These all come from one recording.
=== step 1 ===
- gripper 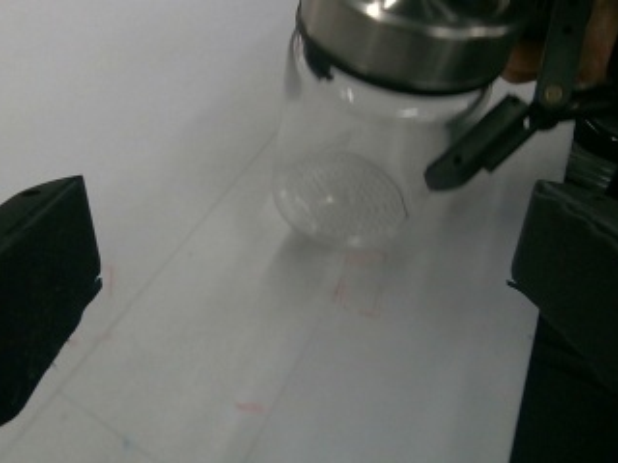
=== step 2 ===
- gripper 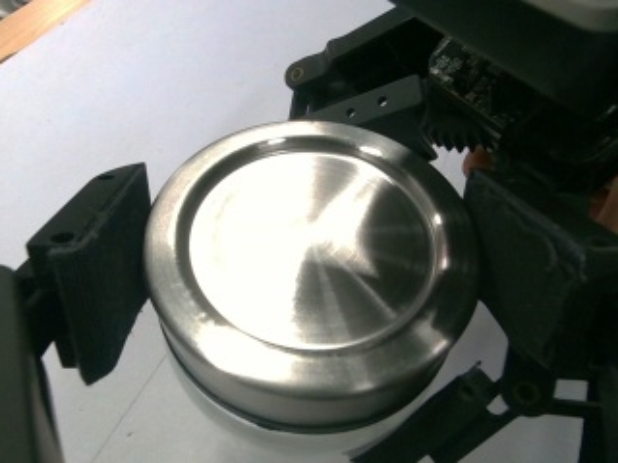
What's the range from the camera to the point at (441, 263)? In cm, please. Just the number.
8.9
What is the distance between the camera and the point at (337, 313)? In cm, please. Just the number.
8.2
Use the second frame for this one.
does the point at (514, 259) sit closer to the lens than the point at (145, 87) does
yes
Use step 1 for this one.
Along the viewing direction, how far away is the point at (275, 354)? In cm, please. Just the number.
21.7
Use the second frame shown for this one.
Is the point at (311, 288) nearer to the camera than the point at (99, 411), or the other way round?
point at (311, 288)
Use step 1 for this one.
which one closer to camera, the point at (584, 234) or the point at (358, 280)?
point at (584, 234)
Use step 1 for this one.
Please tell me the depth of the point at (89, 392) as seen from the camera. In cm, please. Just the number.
19.2
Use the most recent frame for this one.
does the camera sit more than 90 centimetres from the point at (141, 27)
no
